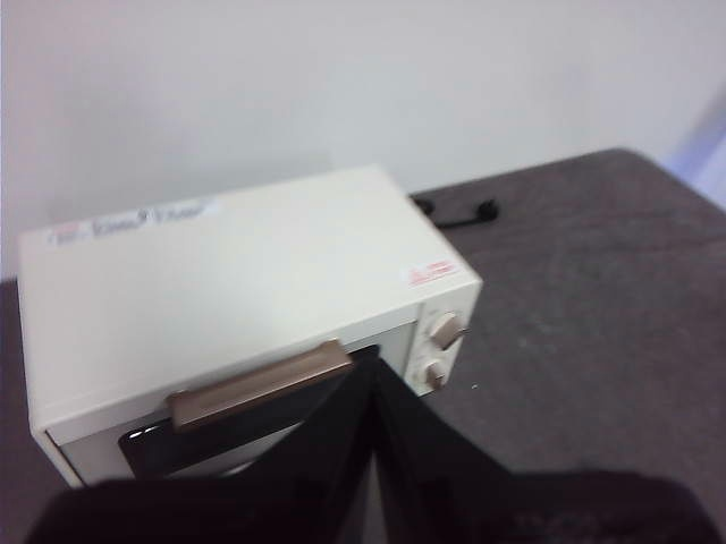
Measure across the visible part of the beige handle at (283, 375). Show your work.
Physical span ≈ 13.5 cm
Edges: (170, 414), (347, 353)
Span in pixels = sqrt((347 - 170)^2 + (414 - 353)^2) = 187 px
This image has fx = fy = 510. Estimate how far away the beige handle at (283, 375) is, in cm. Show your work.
Distance from the camera = focal length * physical span / span in pixels = 510 * 13.5 / 187 = 36.8 cm
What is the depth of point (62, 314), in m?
0.394
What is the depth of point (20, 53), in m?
0.518
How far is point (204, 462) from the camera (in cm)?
47.2
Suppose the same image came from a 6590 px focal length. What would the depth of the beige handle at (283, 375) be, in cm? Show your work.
Distance from the camera = focal length * physical span / span in pixels = 6590 * 13.5 / 187 = 475.7 cm
